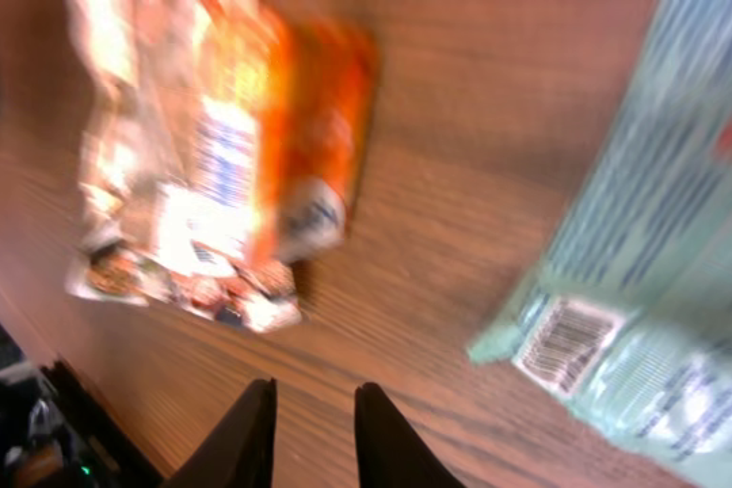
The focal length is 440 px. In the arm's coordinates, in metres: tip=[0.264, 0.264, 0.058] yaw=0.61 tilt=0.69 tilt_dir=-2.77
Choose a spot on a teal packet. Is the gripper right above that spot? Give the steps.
Teal packet: pixel (622, 327)
Spot straight below the gripper: (453, 299)
Gap right in the image ≈ 0.049 m
Gap up in the image ≈ 0.012 m (measured in the arm's xy plane; from this camera angle, the point appears below the landing spot)
Image right, in the arm's axes = (cos(yaw), sin(yaw)) = (cos(0.61), sin(0.61)) = (0.820, 0.573)
Image up, in the arm's axes = (-sin(yaw), cos(yaw)) = (-0.573, 0.820)
Move = gap right × image right + gap up × image up = 0.049 × (0.820, 0.573) + 0.012 × (-0.573, 0.820) = (0.033, 0.038) m
New position = tip + move = (0.264, 0.264) + (0.033, 0.038) = (0.297, 0.302) m
Distance to move = √(0.033² + 0.038²) = 0.050 m
Lined up (within 0.02 m)? 0.050 ≥ 0.02, so no
